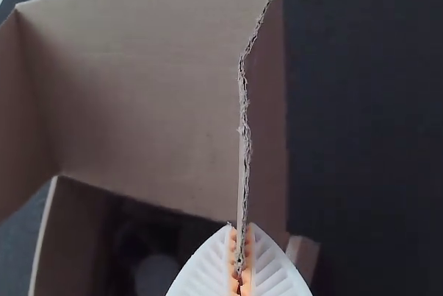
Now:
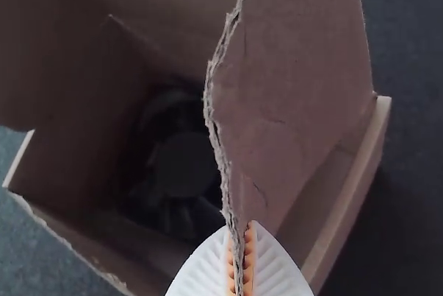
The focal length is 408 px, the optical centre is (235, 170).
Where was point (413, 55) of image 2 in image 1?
[367, 168]
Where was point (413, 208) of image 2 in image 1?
out of view
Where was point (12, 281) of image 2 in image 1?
out of view
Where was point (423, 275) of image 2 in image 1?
out of view
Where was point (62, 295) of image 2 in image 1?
out of view
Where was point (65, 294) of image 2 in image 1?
out of view
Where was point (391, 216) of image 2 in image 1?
out of view
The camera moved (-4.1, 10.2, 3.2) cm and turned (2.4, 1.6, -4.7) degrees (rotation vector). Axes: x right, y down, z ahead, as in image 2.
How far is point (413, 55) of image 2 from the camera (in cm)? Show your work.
Match in image 1: (367, 168)
Lens distortion: too large to triangulate
Estimated depth ≈ 25.8 cm
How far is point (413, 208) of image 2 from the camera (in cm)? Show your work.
Match in image 1: out of view, so can't triangulate
Estimated depth ≈ 22.5 cm
